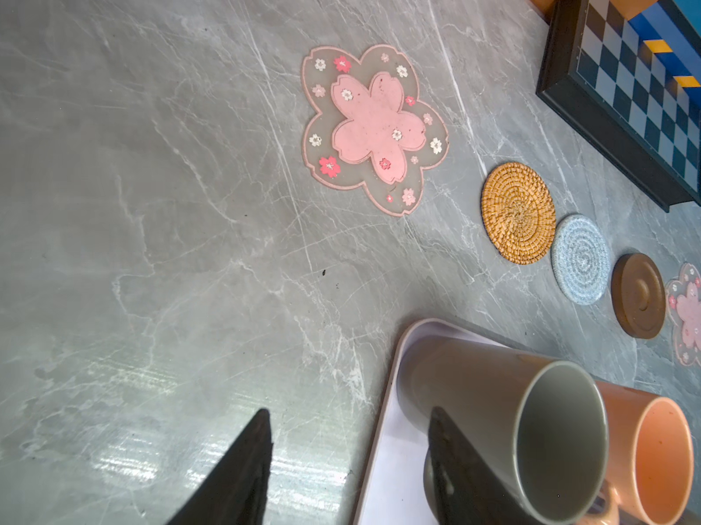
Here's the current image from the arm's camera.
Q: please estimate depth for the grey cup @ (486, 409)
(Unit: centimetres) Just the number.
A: 16.9
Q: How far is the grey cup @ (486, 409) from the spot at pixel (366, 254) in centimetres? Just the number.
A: 13.8
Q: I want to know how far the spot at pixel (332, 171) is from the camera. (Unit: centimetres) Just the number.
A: 24.9
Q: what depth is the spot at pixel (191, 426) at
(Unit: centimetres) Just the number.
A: 19.8
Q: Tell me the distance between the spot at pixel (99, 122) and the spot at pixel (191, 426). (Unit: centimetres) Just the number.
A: 19.7
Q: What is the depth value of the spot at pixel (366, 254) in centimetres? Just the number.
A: 25.7
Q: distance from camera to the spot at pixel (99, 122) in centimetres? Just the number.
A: 19.1
